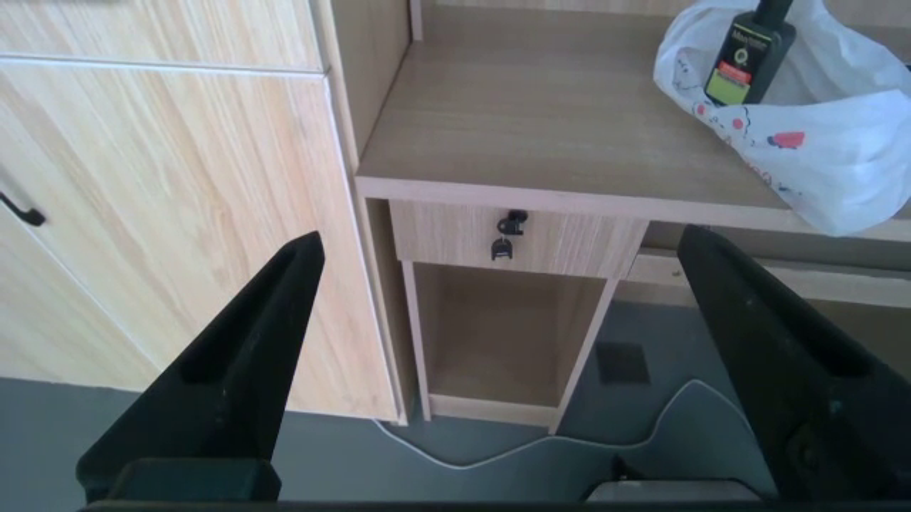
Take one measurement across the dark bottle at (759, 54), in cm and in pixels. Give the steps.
Physical size ≈ 6.5 cm
Edge pixels: (726, 38), (778, 64)
Size in pixels = √((778 − 726)² + (64 − 38)²) = 58 px
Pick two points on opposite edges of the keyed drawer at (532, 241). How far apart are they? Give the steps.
Physical size ≈ 29.1 cm
Edge pixels: (395, 231), (636, 249)
Size in pixels = √((636 − 395)² + (249 − 231)²) = 242 px
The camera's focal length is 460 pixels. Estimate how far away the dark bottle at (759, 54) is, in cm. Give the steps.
Distance from the camera = focal length × physical size ÷ size in pixels = 460 × 6.5 ÷ 58 = 51.6 cm
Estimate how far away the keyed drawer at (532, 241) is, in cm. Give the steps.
Distance from the camera = focal length × physical size ÷ size in pixels = 460 × 29.1 ÷ 242 = 55.3 cm
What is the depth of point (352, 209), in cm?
53.3
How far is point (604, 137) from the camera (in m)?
0.543
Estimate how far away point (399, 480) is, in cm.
99.6
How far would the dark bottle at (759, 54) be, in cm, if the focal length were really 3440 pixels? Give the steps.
Distance from the camera = focal length × physical size ÷ size in pixels = 3440 × 6.5 ÷ 58 = 385.5 cm
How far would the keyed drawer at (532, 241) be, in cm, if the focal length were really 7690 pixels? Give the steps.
Distance from the camera = focal length × physical size ÷ size in pixels = 7690 × 29.1 ÷ 242 = 924.7 cm
